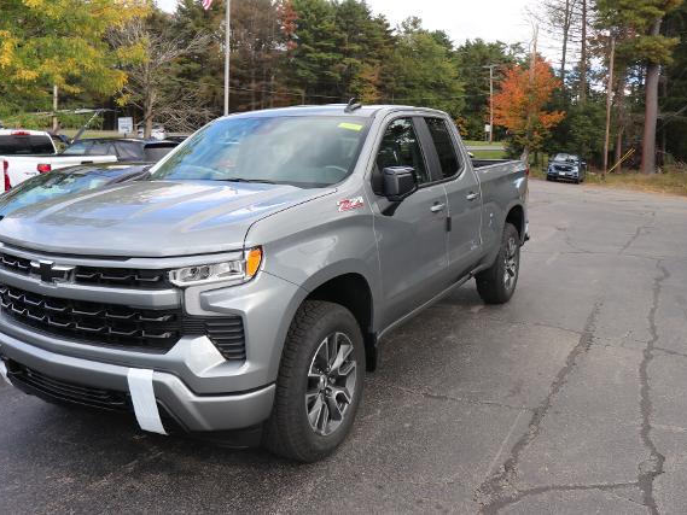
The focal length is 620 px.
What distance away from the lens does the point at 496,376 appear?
182 inches

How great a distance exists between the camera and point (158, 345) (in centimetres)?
275

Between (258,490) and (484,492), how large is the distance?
3.67ft

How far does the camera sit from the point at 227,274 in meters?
2.74

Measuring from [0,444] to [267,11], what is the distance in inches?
2749

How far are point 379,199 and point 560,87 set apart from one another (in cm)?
4593

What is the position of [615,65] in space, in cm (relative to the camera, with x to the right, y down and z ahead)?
(1809, -1278, 4086)

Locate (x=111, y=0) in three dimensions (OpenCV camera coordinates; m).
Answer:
(-5.71, -6.34, 15.35)

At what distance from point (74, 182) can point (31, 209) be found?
411 centimetres

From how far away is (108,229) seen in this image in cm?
284

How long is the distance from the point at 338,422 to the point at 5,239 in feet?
6.47

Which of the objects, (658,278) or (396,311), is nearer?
(396,311)

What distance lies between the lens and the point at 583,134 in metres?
42.3

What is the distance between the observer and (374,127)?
160 inches

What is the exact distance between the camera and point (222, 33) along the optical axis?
204 feet

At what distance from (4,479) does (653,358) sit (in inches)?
185

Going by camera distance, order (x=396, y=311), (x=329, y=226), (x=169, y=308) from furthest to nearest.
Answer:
(x=396, y=311) → (x=329, y=226) → (x=169, y=308)

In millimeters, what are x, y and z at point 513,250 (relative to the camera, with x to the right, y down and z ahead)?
(1839, -78, 6646)

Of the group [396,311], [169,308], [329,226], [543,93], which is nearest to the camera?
[169,308]

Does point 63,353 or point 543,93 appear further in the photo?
point 543,93

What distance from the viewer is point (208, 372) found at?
266 centimetres

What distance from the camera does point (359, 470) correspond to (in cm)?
326

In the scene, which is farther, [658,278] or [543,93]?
[543,93]
